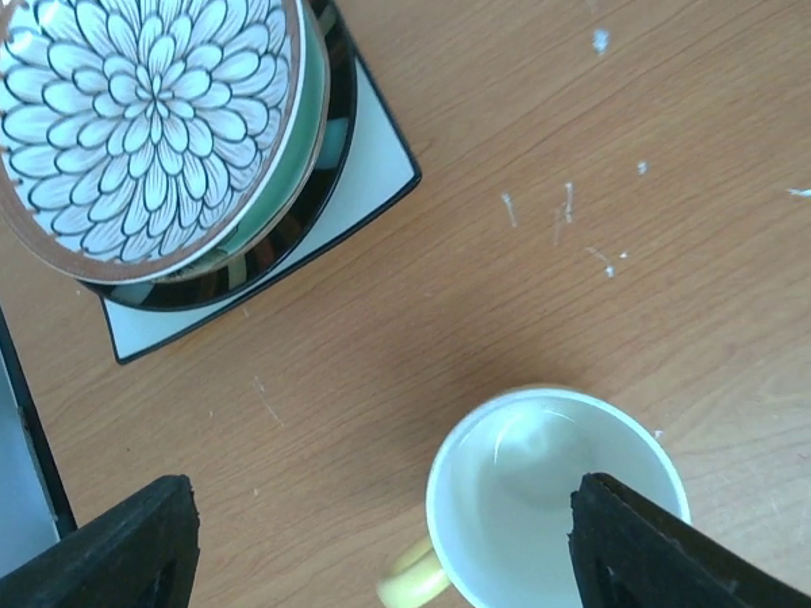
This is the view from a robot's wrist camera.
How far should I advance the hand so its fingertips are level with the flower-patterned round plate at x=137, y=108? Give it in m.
0.241 m
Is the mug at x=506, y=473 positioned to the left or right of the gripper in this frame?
right
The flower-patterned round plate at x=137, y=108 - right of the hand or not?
no
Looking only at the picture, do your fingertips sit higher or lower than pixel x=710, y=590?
higher
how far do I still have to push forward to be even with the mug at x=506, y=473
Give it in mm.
135 mm
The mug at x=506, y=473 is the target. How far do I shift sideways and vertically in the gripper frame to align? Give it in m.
0.063 m to the right and 0.111 m down
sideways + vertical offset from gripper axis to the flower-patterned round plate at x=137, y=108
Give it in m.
0.137 m to the left and 0.053 m up
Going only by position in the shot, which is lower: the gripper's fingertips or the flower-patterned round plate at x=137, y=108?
the gripper's fingertips
